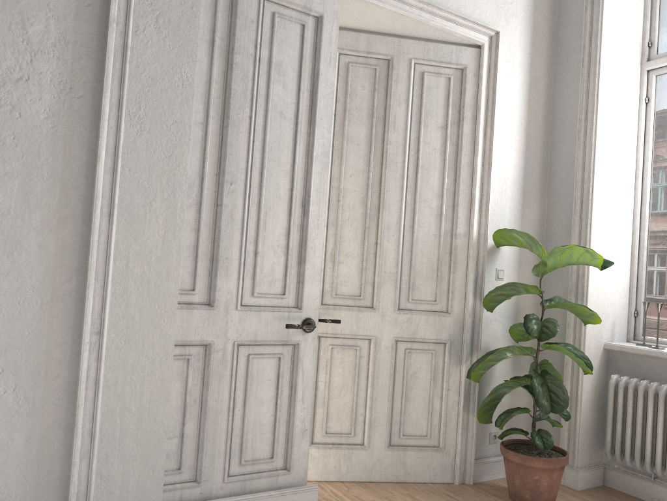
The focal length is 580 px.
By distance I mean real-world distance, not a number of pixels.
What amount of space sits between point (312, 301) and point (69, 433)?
1.31 m

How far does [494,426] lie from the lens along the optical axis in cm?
384

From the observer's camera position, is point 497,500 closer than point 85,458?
No

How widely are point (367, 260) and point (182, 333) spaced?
1.33m

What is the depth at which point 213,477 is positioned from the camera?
2.83 meters

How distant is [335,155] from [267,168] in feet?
2.42

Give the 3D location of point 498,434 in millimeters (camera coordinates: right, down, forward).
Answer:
(1103, 1196, 3859)

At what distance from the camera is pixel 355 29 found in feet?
12.0

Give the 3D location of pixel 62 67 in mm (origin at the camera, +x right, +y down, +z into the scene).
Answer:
(-1149, -795, 2447)

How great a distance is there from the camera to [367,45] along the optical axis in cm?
365

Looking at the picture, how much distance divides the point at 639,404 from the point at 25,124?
3626 mm

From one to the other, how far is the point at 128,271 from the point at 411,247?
1787 millimetres

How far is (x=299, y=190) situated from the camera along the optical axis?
10.2 ft

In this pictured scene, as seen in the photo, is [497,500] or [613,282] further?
[613,282]

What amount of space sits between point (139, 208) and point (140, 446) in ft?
3.55

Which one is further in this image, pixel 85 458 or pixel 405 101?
pixel 405 101

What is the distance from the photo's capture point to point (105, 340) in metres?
2.54

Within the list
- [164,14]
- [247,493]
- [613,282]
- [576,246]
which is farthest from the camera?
[613,282]

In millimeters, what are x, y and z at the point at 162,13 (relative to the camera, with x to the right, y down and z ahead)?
(-790, -1117, 2668)

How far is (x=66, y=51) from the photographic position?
2.46 meters

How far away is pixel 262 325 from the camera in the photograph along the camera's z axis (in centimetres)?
297

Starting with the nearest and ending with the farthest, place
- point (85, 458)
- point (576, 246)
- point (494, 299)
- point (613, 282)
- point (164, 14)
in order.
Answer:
point (85, 458) → point (164, 14) → point (576, 246) → point (494, 299) → point (613, 282)

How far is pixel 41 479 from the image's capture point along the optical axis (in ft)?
7.93
